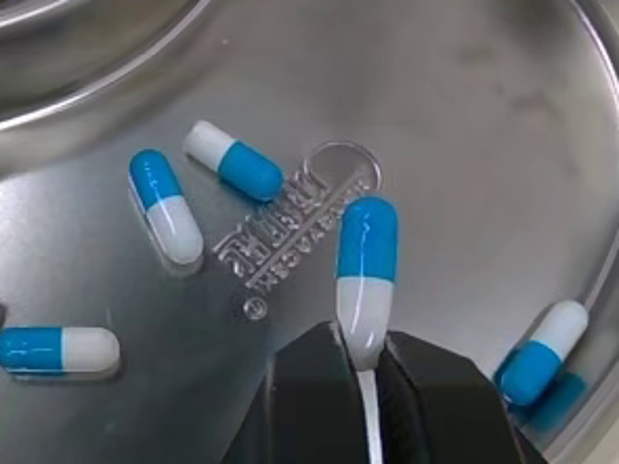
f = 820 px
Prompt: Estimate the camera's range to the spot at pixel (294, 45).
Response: 16.9 centimeters

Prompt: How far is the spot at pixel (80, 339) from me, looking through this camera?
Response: 13.5 centimeters

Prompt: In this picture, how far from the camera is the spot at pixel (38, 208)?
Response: 14.5 centimeters

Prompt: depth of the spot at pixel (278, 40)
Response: 16.9 centimeters

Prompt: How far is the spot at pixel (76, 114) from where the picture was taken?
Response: 15.4 centimeters

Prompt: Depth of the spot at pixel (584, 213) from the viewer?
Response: 16.3 centimeters

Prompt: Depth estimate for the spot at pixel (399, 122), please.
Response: 16.9 centimeters

